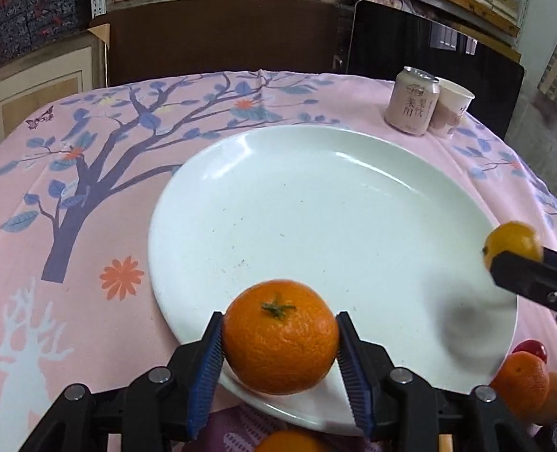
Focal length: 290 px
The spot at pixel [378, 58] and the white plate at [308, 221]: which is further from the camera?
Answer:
the spot at pixel [378, 58]
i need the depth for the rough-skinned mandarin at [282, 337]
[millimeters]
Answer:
89 millimeters
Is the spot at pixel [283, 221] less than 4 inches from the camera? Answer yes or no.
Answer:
no
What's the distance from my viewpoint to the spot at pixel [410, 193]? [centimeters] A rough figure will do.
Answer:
25 centimeters
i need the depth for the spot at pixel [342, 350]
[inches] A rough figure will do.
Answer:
4 inches
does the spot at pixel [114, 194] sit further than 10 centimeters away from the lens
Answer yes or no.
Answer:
yes
